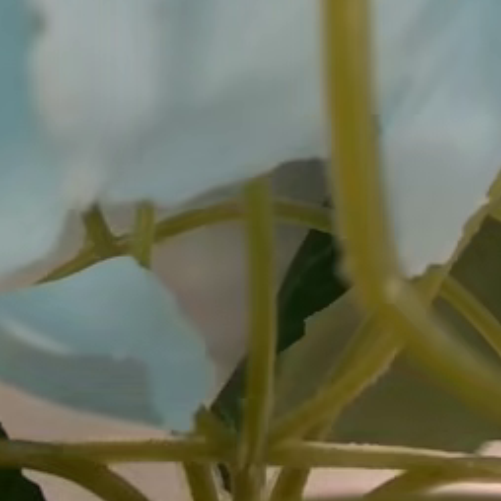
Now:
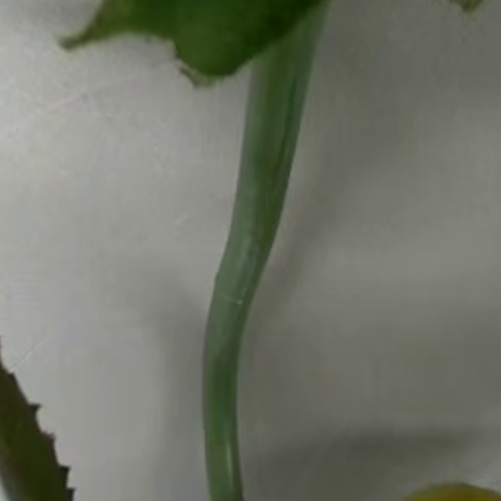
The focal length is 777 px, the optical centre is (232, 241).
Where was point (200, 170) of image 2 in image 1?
out of view
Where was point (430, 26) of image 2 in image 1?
out of view
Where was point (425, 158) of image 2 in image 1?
out of view
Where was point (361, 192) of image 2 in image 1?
out of view
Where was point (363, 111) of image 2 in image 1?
out of view
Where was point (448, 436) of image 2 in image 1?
out of view
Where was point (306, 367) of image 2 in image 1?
out of view
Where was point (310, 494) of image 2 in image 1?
out of view
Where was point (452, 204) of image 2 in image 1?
out of view
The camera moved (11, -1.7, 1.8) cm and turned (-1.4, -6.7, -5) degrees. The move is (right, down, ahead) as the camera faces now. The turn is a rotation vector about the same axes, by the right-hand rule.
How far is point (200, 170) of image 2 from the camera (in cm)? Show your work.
In image 1: out of view, so can't triangulate
Depth ≈ 9.4 cm
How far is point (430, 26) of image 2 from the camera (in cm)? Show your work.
In image 1: out of view, so can't triangulate
Depth ≈ 8.9 cm
